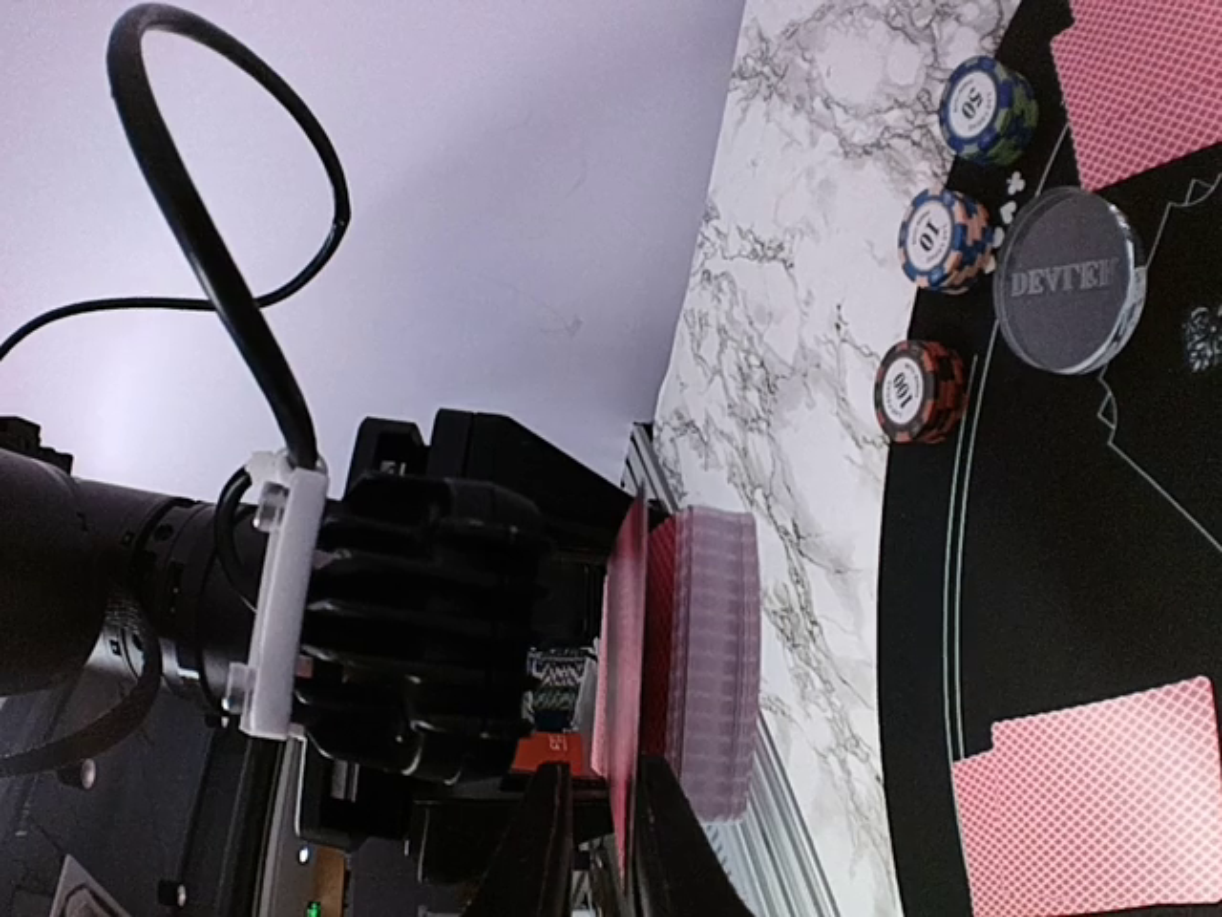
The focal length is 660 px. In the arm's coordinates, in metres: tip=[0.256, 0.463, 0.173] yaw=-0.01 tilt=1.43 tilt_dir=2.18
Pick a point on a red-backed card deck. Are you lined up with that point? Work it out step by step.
Red-backed card deck: pixel (1093, 803)
Spot straight below the gripper: (1157, 697)
Error right in the image ≈ -0.029 m
Error up in the image ≈ -0.028 m
Image right, in the arm's axes = (cos(yaw), sin(yaw)) = (cos(-0.01), sin(-0.01)) = (1.000, -0.010)
Image up, in the arm's axes = (-sin(yaw), cos(yaw)) = (0.010, 1.000)
Move = error right * image right + error up * image up = -0.029 * (1.000, -0.010) + (-0.028) * (0.010, 1.000) = (-0.029, -0.028) m
Target = tip + move = (0.256, 0.463) + (-0.029, -0.028) = (0.227, 0.435) m
Distance to move = sqrt((-0.029)^2 + (-0.028)^2) = 0.040 m
Lined up (within 0.02 m)? 0.040 >= 0.02, so no
